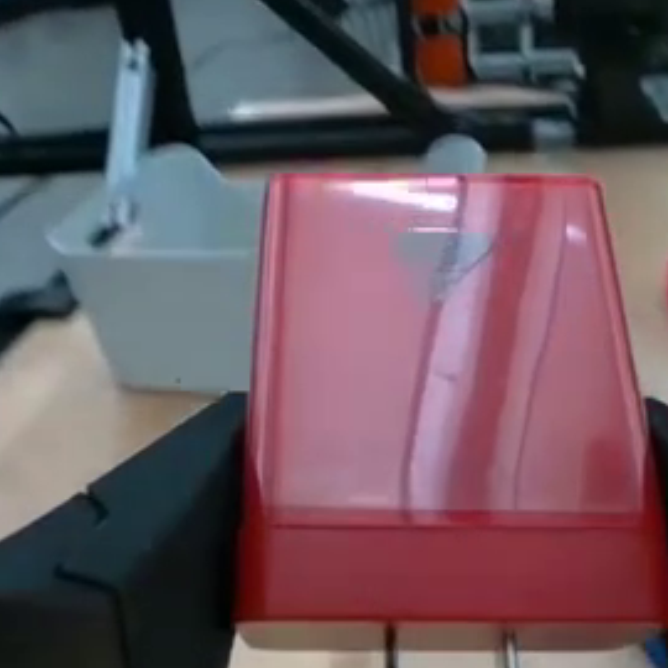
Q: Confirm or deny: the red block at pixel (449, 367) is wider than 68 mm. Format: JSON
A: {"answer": false}
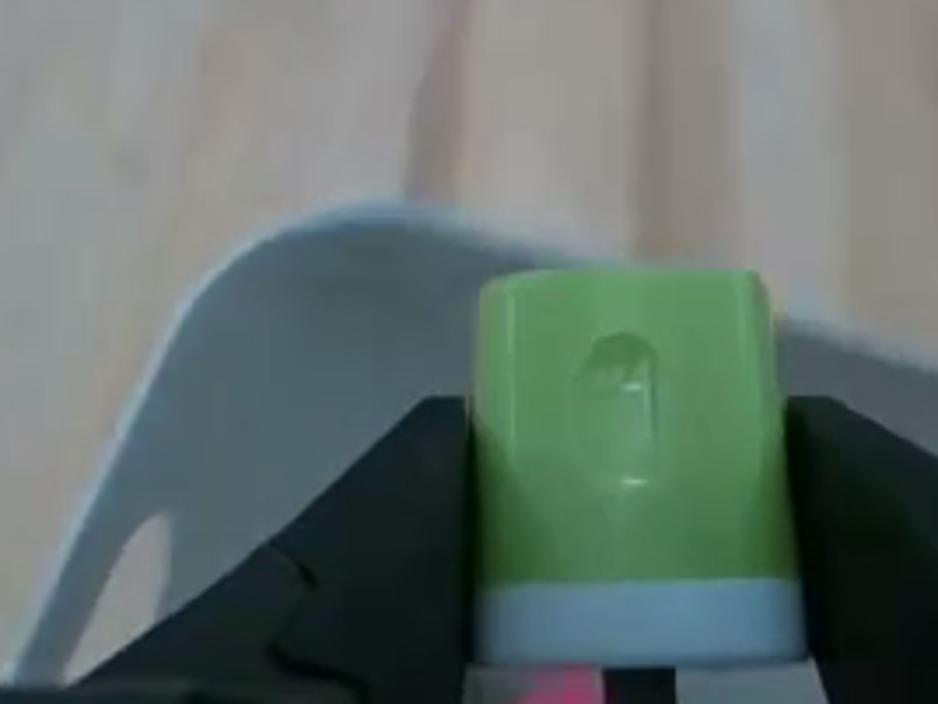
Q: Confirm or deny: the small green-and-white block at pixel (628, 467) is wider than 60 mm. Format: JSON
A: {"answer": false}
